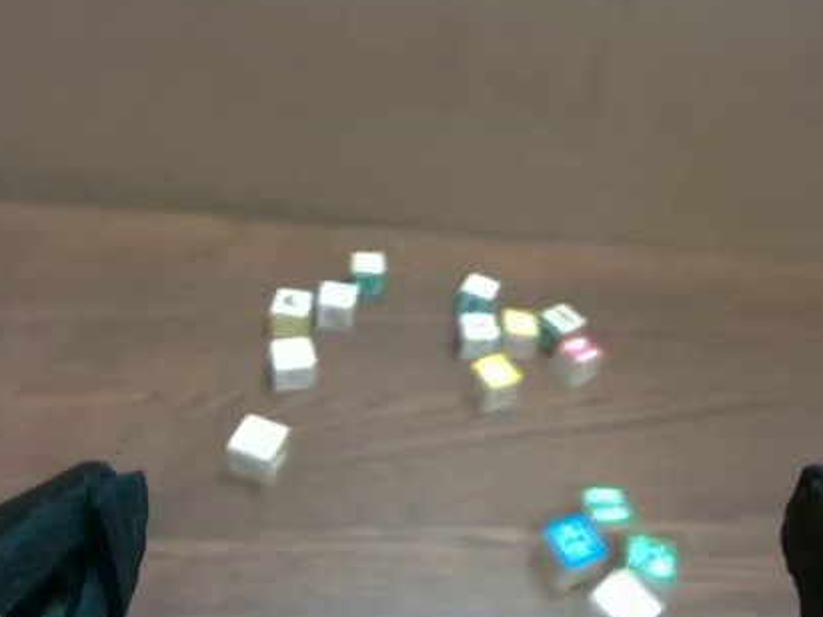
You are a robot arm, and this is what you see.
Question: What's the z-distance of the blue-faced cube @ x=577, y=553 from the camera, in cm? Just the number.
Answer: 40.7

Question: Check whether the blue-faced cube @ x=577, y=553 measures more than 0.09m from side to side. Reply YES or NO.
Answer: NO

